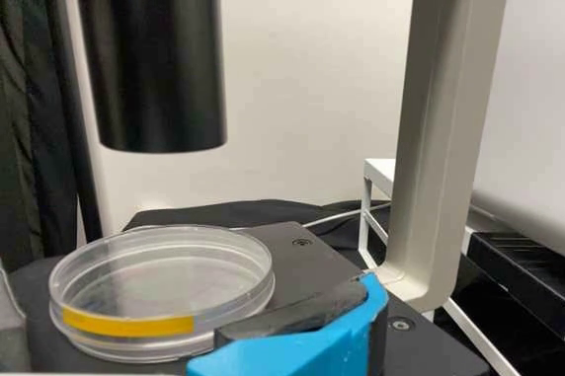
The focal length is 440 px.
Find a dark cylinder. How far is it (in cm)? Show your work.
Position in the image: (159, 80)
Edges: (90, 78), (222, 71)
Size in pixels = sqrt((222 - 90)^2 + (78 - 71)^2) = 132 px
Real size: about 4.2 cm
Distance from the camera = focal length * real size / size in pixels = 440 * 4.2 / 132 = 14.0 cm
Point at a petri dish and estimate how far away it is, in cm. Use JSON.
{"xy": [163, 286], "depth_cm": 18.2}
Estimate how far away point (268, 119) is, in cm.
89.1
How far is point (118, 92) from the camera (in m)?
0.14
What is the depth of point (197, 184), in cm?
91.6
